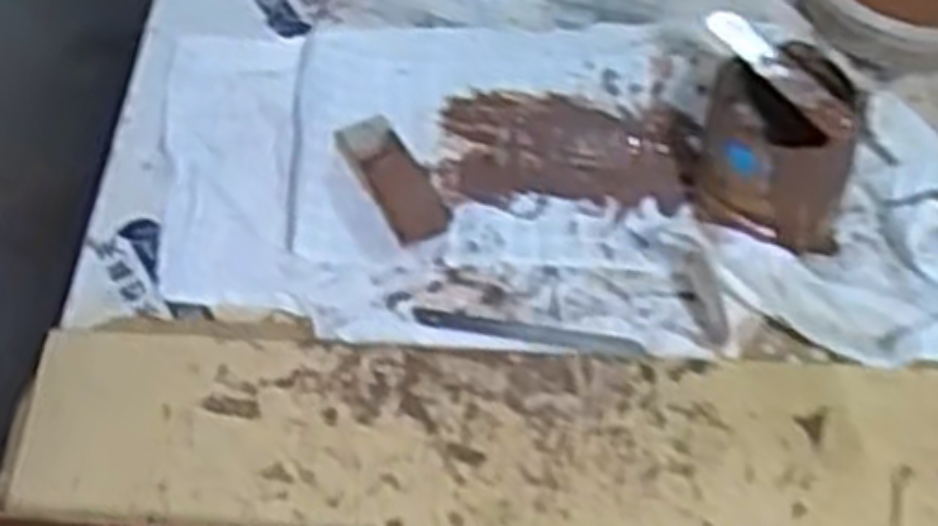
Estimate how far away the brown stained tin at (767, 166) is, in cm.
62.8
